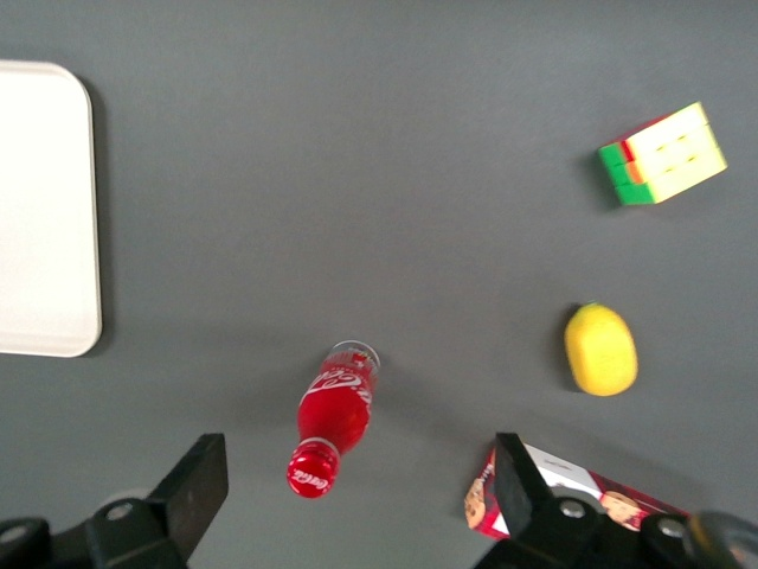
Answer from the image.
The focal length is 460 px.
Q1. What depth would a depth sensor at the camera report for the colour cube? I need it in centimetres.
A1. ~34.6 cm

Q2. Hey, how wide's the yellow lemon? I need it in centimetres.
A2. ~5.7 cm

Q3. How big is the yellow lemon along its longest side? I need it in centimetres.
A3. ~8.0 cm

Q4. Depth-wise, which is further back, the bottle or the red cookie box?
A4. The red cookie box

